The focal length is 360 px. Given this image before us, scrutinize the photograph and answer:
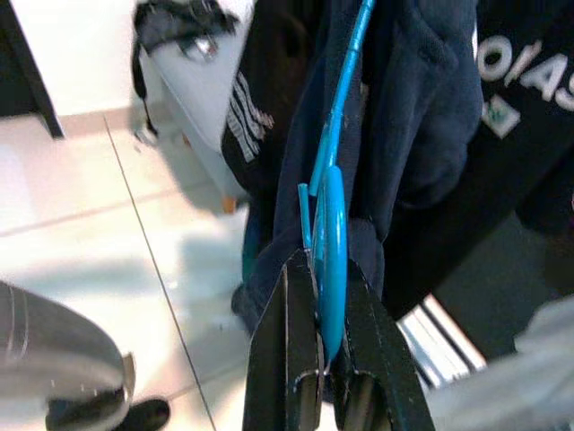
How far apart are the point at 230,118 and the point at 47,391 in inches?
14.06

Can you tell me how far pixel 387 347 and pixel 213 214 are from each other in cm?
106.0

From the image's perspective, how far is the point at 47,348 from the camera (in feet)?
1.121

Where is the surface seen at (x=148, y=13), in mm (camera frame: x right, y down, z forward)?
(-423, -598, 1099)

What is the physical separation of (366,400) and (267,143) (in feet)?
1.131

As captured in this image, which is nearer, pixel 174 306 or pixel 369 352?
pixel 369 352

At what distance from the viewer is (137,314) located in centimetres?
87.1

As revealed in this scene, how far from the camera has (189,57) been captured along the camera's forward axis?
41.17 inches

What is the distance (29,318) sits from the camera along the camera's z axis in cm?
32.3

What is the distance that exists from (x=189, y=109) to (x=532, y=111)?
766 mm

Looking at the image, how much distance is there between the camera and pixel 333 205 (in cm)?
8.1

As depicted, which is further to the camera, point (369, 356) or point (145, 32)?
point (145, 32)

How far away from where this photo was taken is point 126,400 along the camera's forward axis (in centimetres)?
48.1

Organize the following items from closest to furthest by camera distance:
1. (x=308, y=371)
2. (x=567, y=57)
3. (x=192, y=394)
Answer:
(x=308, y=371) < (x=567, y=57) < (x=192, y=394)

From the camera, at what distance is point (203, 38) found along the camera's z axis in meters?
1.134

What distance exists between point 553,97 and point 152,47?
107.9cm

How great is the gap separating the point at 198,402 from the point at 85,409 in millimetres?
390

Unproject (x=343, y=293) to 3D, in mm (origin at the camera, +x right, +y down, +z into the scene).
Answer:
(12, 17, 73)

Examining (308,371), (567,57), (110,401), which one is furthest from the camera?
(110,401)

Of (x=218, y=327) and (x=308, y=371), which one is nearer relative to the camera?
(x=308, y=371)

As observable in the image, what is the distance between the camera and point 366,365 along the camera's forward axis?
6.5 centimetres

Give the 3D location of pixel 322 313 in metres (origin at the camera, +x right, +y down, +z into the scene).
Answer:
(0.007, 0.021, 0.073)

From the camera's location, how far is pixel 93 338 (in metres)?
0.402
